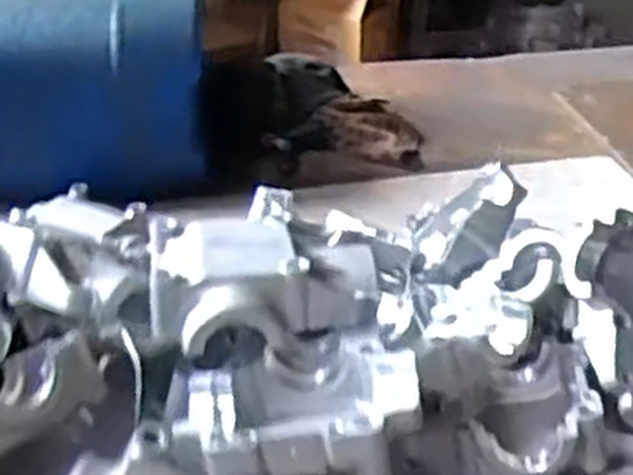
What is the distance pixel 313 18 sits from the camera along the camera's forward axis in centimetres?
234.1

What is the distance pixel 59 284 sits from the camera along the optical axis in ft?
2.108

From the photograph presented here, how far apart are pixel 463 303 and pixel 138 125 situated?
1.636ft

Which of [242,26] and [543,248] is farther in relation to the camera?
[242,26]

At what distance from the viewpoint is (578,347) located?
68.6 cm

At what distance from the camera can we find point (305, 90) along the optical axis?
1.246 m

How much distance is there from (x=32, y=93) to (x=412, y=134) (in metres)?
0.457

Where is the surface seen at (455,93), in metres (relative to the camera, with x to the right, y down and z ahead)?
(0.194, -0.201, 1.377)

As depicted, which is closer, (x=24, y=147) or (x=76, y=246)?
(x=76, y=246)

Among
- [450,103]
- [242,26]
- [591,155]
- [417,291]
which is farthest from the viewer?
[242,26]

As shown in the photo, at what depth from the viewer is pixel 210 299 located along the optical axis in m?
0.607

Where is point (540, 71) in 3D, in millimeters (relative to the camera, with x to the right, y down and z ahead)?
(319, -236, 1399)

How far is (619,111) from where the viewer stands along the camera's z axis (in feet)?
4.134

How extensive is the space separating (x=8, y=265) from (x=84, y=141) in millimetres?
451

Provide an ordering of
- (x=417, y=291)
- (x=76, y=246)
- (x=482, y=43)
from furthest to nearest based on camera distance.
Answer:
(x=482, y=43) → (x=417, y=291) → (x=76, y=246)

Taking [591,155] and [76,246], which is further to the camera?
[591,155]

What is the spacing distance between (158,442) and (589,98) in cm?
92.9

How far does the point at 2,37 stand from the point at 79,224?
0.204m

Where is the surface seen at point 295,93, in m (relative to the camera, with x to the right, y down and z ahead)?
(-0.025, -0.179, 1.237)

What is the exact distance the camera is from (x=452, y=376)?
643 mm

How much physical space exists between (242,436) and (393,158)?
71.0 centimetres

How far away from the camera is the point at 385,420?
20.89 inches

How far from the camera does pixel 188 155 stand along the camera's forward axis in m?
1.129
